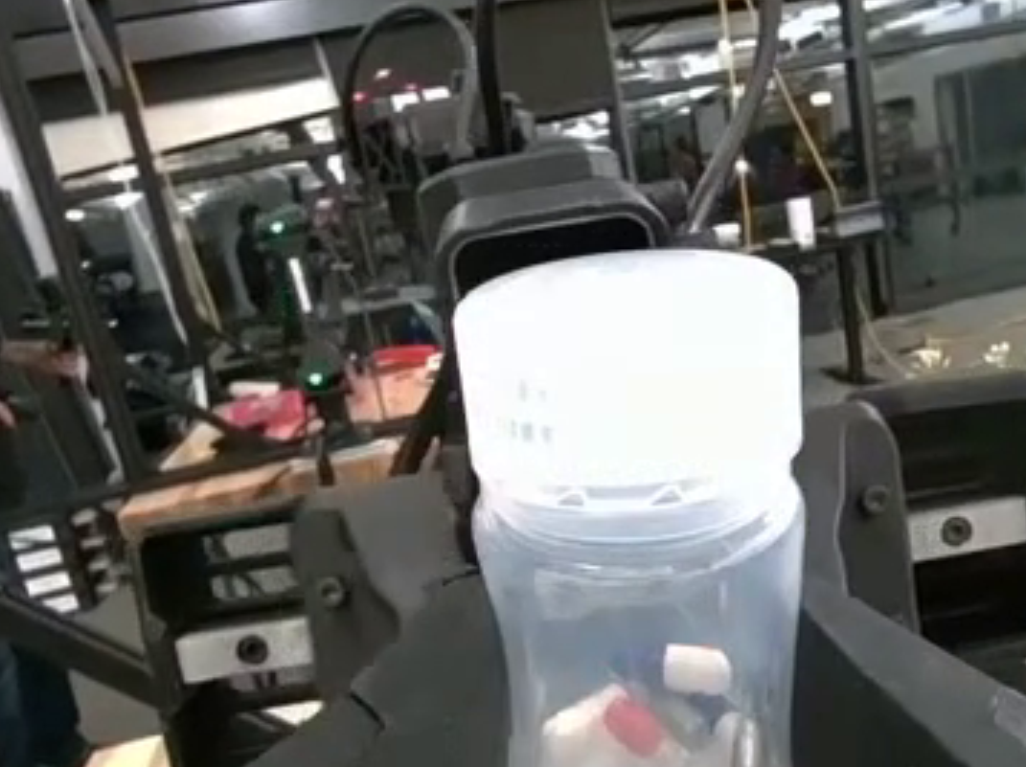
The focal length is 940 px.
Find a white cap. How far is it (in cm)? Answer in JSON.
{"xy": [627, 346], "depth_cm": 7.8}
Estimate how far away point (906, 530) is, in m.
0.169
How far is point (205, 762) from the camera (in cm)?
18.6
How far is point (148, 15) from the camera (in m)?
3.835
